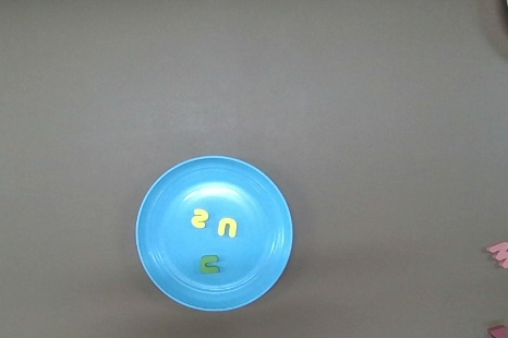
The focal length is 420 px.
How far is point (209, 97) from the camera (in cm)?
54.0
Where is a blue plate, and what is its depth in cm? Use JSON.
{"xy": [214, 230], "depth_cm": 55.0}
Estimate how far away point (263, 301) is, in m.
0.565
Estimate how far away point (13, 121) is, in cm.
54.8
